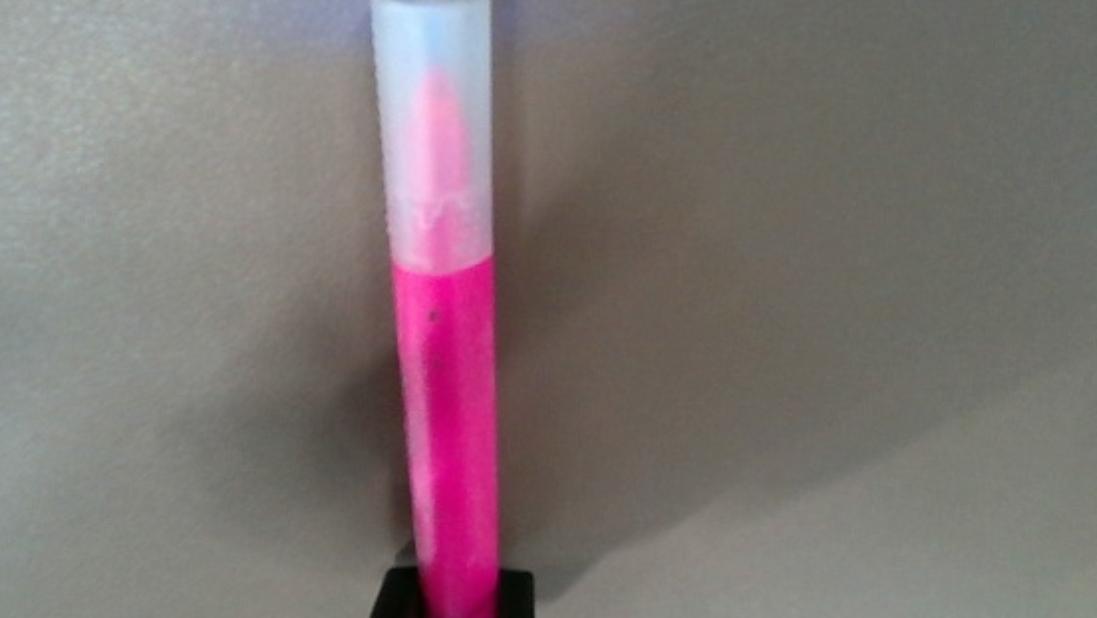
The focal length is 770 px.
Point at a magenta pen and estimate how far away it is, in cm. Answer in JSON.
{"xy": [432, 36], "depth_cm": 9.4}
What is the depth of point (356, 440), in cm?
14.3
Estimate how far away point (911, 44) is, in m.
0.114
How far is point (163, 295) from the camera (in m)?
0.125
